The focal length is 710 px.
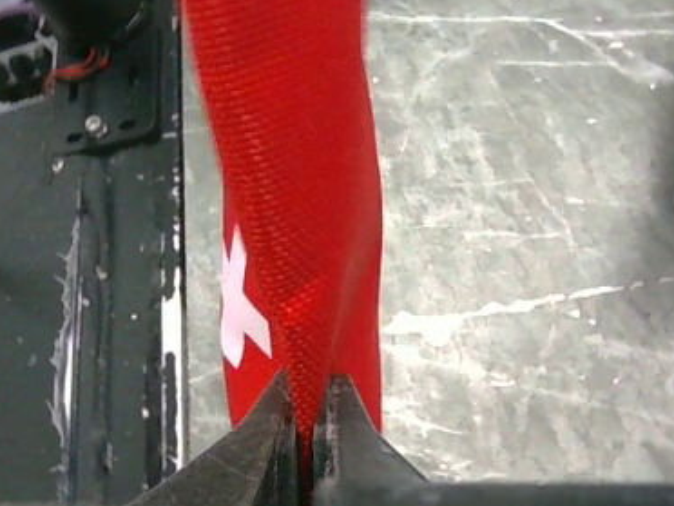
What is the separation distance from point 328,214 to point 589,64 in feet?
1.027

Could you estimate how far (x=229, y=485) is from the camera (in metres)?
0.084

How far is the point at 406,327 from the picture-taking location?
13.63 inches

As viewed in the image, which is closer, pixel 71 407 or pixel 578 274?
pixel 578 274

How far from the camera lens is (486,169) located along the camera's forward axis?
1.221 feet

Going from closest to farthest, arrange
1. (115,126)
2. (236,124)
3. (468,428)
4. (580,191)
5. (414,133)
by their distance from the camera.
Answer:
1. (236,124)
2. (468,428)
3. (580,191)
4. (414,133)
5. (115,126)

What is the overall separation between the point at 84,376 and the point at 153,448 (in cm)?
5.8

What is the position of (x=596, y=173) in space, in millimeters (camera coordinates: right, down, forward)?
(130, -40, 357)

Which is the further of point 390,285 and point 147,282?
point 147,282

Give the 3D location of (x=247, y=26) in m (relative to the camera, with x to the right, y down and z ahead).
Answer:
(-0.012, -0.031, 0.098)

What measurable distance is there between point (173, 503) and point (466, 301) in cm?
27.9

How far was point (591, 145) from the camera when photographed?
0.364 metres

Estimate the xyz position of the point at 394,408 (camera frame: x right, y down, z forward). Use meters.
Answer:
(0.027, 0.073, 0.330)

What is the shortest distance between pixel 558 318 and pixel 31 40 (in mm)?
382

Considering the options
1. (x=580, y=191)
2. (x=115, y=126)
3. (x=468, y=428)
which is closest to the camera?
(x=468, y=428)

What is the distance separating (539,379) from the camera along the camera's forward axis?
1.054 ft

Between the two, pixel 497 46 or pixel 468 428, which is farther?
pixel 497 46

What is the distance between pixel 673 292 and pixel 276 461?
0.283 m

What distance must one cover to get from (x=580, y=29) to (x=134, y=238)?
0.272m

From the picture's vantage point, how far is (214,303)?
37.7 cm

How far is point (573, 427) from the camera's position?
0.309 m

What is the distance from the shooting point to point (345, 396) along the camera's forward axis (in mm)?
123

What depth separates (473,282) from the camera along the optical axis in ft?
1.143
